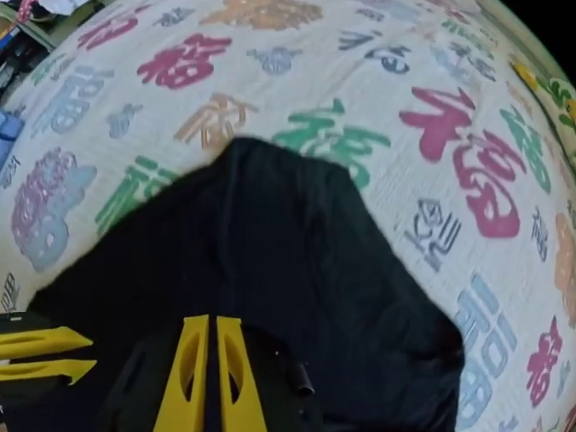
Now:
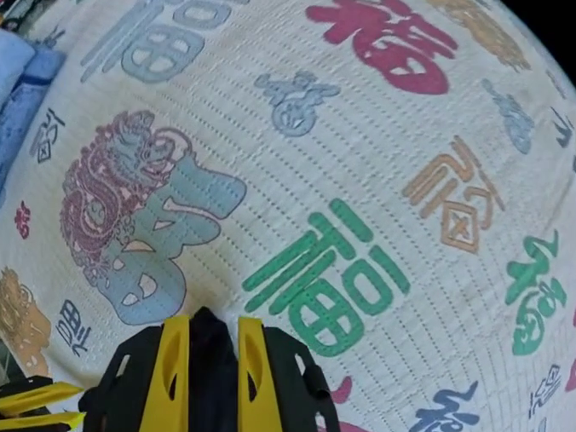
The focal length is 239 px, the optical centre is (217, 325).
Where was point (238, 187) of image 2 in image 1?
[95, 171]
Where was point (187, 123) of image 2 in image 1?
[76, 148]
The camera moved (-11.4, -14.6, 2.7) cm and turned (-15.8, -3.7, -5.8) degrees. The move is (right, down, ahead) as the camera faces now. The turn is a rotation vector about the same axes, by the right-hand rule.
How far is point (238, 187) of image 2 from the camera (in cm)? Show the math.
In image 1: (95, 171)
Lens distortion: too large to triangulate
Estimated depth ≈ 13.6 cm
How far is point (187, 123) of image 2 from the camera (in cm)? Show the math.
In image 1: (76, 148)
Lens distortion: too large to triangulate
Estimated depth ≈ 13.0 cm
